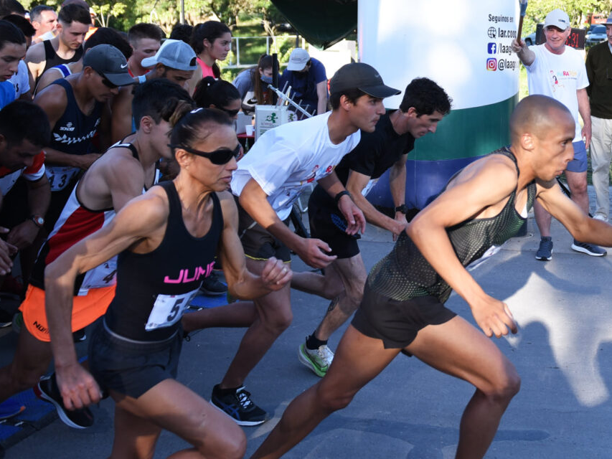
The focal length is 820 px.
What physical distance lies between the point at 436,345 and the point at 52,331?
1.50 m

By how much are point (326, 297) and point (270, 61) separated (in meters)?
5.14

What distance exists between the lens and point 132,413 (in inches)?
116

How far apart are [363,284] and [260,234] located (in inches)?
27.7

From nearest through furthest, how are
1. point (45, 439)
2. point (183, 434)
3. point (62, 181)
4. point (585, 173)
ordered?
point (183, 434), point (45, 439), point (62, 181), point (585, 173)

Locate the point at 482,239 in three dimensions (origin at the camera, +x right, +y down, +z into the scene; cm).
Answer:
(70, 4, 327)

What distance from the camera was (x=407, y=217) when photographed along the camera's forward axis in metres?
8.60

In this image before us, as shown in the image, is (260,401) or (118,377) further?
(260,401)

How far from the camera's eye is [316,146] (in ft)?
14.6

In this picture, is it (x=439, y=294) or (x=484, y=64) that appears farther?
(x=484, y=64)

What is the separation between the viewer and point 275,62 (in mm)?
8807

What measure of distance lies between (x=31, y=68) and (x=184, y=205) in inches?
173

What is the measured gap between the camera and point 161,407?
2.84 m

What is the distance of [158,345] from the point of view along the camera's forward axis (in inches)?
118

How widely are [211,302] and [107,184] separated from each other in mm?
2914

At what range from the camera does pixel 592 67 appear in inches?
348

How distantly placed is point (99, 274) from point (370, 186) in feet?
14.6

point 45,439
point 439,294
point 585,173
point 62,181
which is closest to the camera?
point 439,294

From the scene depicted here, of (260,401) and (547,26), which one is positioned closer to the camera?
(260,401)

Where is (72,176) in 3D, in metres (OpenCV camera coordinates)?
(-1.51, -0.35, 5.26)

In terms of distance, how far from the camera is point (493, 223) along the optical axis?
10.7ft

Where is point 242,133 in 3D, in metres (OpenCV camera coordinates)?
(-0.65, -0.98, 8.34)

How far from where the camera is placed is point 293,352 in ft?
17.5
